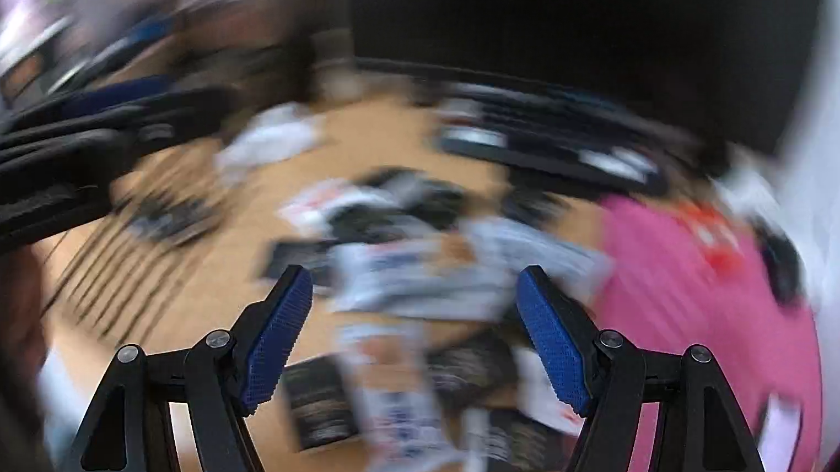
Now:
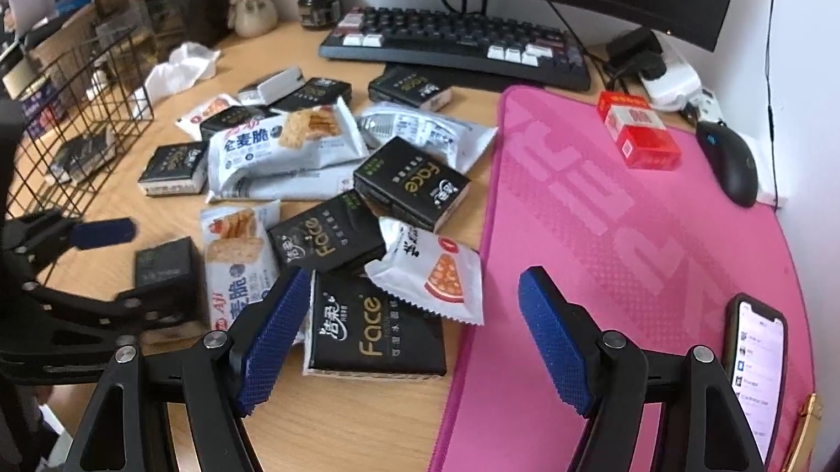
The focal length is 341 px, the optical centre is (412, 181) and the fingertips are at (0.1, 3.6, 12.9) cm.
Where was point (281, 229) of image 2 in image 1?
[439, 358]
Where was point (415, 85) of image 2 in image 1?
[537, 204]
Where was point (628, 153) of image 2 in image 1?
[706, 273]
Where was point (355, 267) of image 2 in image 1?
[504, 393]
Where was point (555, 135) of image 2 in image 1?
[651, 258]
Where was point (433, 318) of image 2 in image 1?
[566, 436]
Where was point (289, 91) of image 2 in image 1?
[420, 196]
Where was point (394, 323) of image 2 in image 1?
[542, 444]
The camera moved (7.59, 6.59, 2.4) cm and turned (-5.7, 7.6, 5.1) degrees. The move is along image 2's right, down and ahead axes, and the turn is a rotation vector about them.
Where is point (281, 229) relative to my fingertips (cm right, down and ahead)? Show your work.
In image 1: (439, 358)
Lens distortion: too large to triangulate
Depth by eye ≈ 19.0 cm
Right of the camera ≈ -7.8 cm
Down from the camera ≈ 2.9 cm
Offset = (right, down, depth) − fingertips = (-7.8, 2.9, 19.0) − (0.1, 3.6, 12.9) = (-7.9, -0.7, 6.1) cm
Is that point where the fingertips would close? no
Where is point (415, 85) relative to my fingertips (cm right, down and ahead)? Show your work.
In image 1: (537, 204)
Lens distortion: too large to triangulate
Depth by eye ≈ 29.6 cm
Right of the camera ≈ 0.3 cm
Down from the camera ≈ -8.6 cm
Offset = (right, down, depth) − fingertips = (0.3, -8.6, 29.6) − (0.1, 3.6, 12.9) = (0.2, -12.2, 16.7) cm
Is that point where the fingertips would close? no
